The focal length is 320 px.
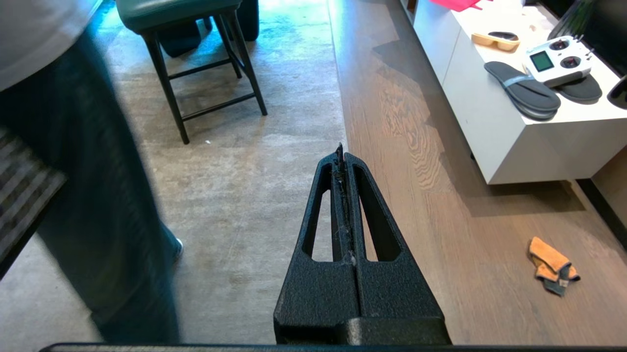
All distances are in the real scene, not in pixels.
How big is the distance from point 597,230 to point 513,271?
15.19 inches

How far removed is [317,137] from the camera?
148.1 cm

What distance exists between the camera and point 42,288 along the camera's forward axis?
1109mm

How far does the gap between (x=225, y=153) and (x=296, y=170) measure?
1.143 ft

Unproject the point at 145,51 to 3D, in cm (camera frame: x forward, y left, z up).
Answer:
(200.9, 107.9, 84.3)

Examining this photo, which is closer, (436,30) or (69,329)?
(69,329)

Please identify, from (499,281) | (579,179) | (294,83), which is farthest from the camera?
(294,83)

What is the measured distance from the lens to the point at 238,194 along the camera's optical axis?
4.284 ft

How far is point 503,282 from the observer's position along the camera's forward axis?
104.0 cm

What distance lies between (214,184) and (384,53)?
4.144 feet

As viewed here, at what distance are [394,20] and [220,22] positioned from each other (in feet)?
3.90

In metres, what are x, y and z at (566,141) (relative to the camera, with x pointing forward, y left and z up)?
(0.977, -0.789, 0.130)

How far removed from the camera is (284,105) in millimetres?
1625

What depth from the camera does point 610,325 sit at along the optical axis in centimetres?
95.1

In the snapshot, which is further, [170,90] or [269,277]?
[170,90]

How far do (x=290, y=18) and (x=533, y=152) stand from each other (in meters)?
1.78

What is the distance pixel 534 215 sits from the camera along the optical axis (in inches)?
46.71

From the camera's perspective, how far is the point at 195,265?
112.9 centimetres

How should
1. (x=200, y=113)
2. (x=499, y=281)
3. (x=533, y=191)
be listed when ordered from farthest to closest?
(x=200, y=113) > (x=533, y=191) > (x=499, y=281)

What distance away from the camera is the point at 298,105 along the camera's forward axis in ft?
5.31

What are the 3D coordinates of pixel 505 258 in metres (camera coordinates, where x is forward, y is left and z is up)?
(1.089, -0.666, -0.264)

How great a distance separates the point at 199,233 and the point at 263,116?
0.67 meters

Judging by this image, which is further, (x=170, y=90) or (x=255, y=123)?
(x=255, y=123)
